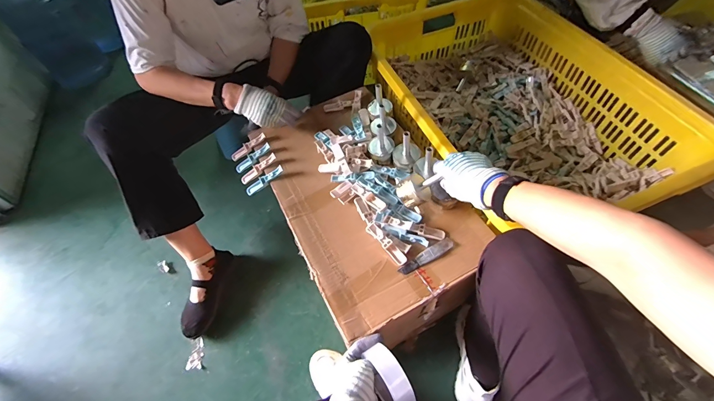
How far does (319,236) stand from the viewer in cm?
67.3

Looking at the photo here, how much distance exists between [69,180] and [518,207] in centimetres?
167.4

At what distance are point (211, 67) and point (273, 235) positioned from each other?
0.53 meters

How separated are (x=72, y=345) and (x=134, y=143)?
54.5 centimetres

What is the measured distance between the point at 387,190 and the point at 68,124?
1.55 m

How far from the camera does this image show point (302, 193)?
0.73 m

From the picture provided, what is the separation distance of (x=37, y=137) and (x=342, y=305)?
1.51 meters

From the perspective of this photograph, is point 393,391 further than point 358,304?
No

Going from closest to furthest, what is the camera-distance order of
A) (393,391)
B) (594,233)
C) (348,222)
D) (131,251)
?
(594,233) < (393,391) < (348,222) < (131,251)

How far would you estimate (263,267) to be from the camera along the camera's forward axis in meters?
0.95

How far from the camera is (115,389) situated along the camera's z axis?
775mm

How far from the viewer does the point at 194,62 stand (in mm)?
904

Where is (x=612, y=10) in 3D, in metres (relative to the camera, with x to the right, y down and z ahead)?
(0.731, -0.546, 0.941)

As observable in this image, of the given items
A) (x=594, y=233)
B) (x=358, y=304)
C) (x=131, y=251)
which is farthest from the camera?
(x=131, y=251)

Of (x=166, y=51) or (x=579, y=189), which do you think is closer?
(x=166, y=51)

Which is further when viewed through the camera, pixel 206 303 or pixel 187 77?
pixel 206 303

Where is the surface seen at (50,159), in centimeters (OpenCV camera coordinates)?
(-123.7, -16.4, 132.3)

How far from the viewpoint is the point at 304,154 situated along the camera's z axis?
789 millimetres

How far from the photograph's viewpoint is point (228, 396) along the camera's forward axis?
77.9 cm

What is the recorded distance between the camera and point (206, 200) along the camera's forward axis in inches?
41.82

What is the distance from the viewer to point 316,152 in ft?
2.58

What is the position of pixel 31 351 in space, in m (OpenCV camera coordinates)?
(-0.823, 0.382, 0.829)

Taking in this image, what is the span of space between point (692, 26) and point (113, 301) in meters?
2.11
